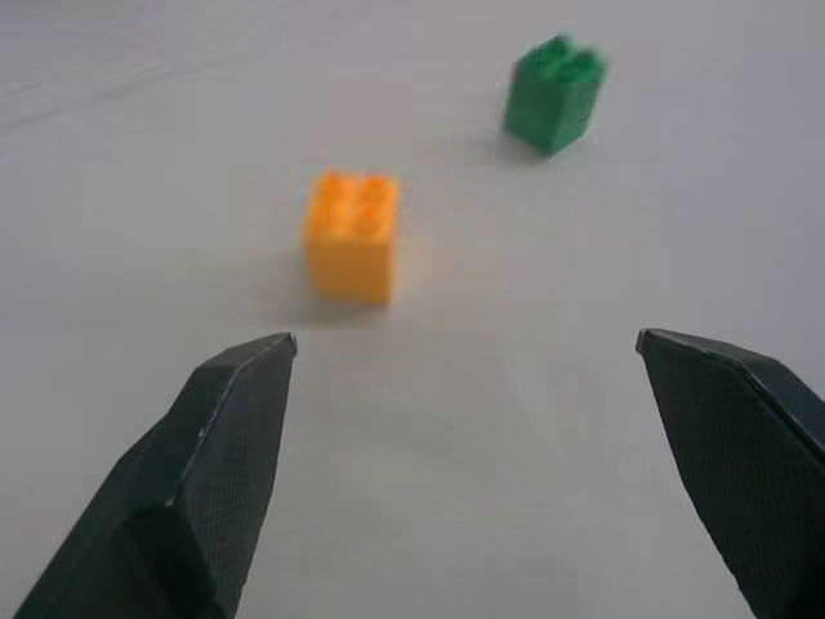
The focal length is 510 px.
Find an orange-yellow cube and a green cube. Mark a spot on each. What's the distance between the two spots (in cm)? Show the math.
Orange-yellow cube: pixel (351, 235), depth ≈ 16.0 cm
Green cube: pixel (554, 93), depth ≈ 20.9 cm
Offset across the image ≈ 10.3 cm
Depth offset = 20.9 − 16.0 = 4.9 cm
Straight-line distance = √(offset across the image² + depth offset²) = √(10.3² + 4.9²) = 11.4 cm
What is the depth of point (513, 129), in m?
0.237
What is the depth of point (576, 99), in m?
0.212
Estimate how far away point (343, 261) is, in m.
0.169
